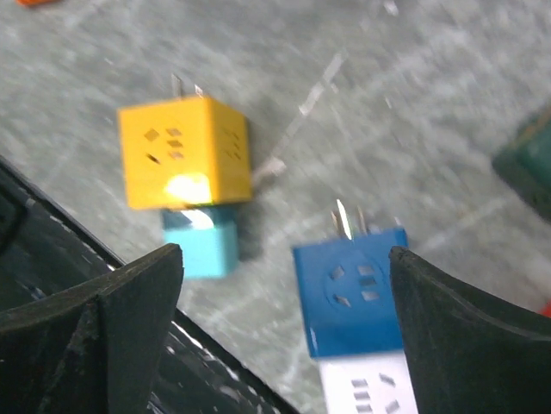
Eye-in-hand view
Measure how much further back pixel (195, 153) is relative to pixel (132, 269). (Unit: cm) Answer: Around 10 cm.
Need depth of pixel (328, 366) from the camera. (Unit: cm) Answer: Around 19 cm.
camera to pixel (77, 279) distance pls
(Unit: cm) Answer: Around 30 cm.
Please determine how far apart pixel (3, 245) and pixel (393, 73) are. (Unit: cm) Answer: Around 33 cm.
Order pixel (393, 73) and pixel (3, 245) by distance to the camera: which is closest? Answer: Pixel (393, 73).
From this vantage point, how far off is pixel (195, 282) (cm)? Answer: Around 28 cm.
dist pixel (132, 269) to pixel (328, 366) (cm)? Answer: Around 12 cm.
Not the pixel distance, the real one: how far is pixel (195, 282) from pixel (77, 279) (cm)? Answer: Around 10 cm.
